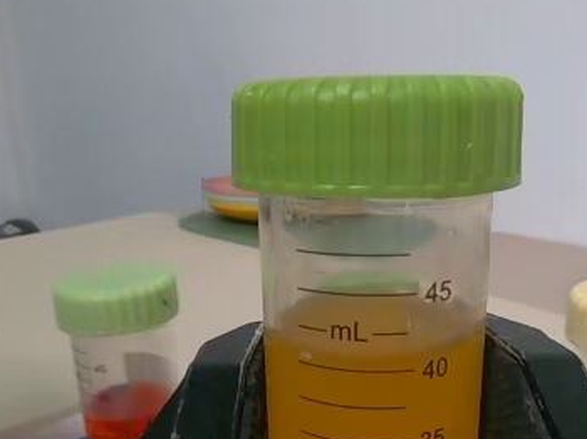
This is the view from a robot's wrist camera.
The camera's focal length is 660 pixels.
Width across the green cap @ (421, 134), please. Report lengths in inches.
0.5 in wide.

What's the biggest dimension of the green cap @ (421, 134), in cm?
It's about 3.2 cm long.

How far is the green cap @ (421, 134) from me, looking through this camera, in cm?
I'd say 6.6 cm.

